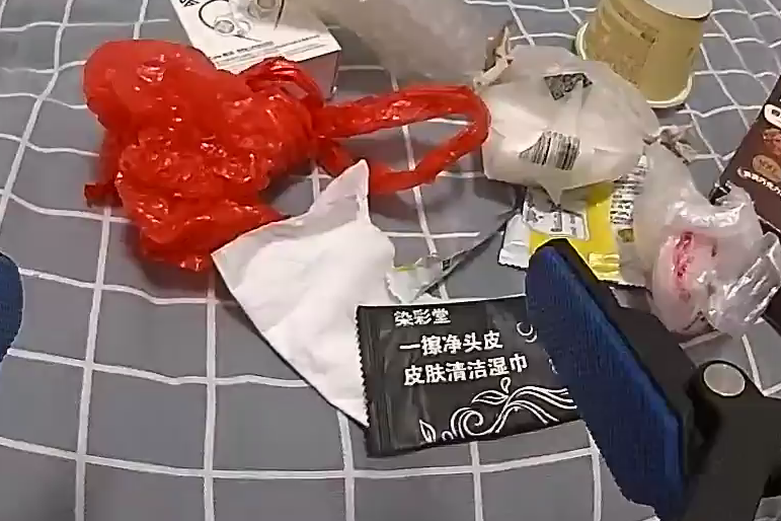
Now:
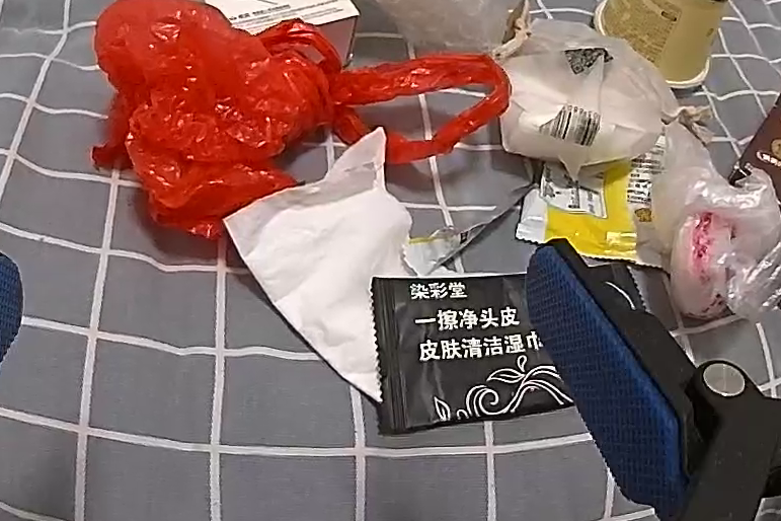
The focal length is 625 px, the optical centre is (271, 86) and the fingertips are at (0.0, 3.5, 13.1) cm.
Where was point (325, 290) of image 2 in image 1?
[311, 319]
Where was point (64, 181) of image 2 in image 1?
[57, 219]
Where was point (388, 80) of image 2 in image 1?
[370, 113]
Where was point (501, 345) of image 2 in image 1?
[485, 367]
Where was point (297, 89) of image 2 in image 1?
[281, 125]
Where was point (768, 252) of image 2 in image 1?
[748, 268]
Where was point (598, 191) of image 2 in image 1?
[580, 213]
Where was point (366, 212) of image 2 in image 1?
[350, 243]
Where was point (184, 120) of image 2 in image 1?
[171, 158]
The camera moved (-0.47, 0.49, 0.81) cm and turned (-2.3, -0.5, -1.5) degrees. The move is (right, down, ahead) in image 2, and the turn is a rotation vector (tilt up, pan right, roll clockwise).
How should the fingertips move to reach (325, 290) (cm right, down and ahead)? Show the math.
Match in image 1: (311, 319)
Lens distortion: small
Without the rotation = (311, 319) rotated by (2.3, 0.5, 1.5) degrees = (310, 292)
Parallax in x = 310 − 325 = -15 px
Pixels from centre = 310 − 271 = 39 px
Depth = (focal length × move right − pixels from centre × move ahead) / parallax = (625 × (-0.47) − 39 × 0.81) / (-15) = (-293.75 − 31.59) / (-15) = -325.34 / (-15) = 21.7 cm
Right of the camera ≈ 1.9 cm
Down from the camera ≈ 7.4 cm
From the fingertips = (right, down, depth) − fingertips = (1.9, 7.4, 21.7) − (0.0, 3.5, 13.1) = (1.9, 3.9, 8.6) cm
Between the fingers? no
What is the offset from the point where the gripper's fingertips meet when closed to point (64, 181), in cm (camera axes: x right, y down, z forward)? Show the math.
Match in image 1: (57, 219)
Lens distortion: small
Without the rotation = (57, 219) rotated by (2.3, 0.5, 1.5) degrees = (62, 187)
Parallax in y = 187 − 181 = 6 px, too small to triangulate
Depth ≈ 25.9 cm
Right of the camera ≈ -9.0 cm
Down from the camera ≈ 4.2 cm
From the fingertips = (right, down, depth) − fingertips = (-9.0, 4.2, 25.9) − (0.0, 3.5, 13.1) = (-9.0, 0.7, 12.8) cm
Between the fingers? no
